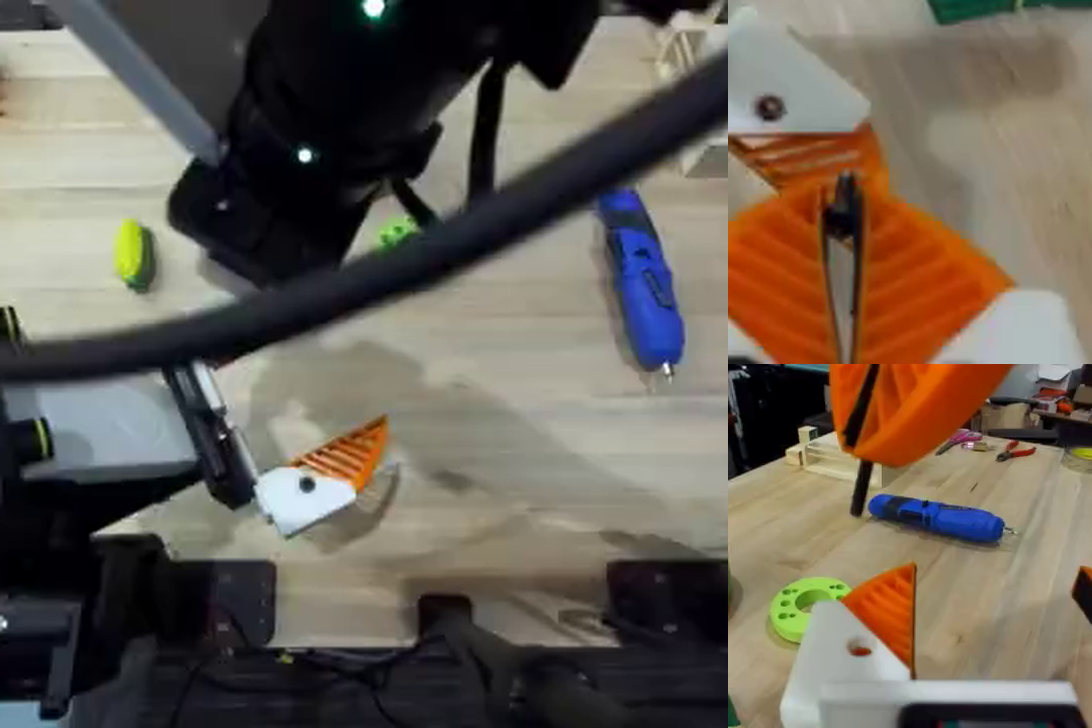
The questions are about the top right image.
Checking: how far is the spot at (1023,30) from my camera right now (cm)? I'd say 43.9 centimetres.
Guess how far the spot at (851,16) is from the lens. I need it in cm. About 42.8 centimetres.
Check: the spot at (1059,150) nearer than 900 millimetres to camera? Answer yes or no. Yes
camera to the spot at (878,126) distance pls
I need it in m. About 0.439 metres.
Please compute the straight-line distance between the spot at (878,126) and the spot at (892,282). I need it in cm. 27.6 centimetres or so.
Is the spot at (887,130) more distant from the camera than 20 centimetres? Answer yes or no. Yes
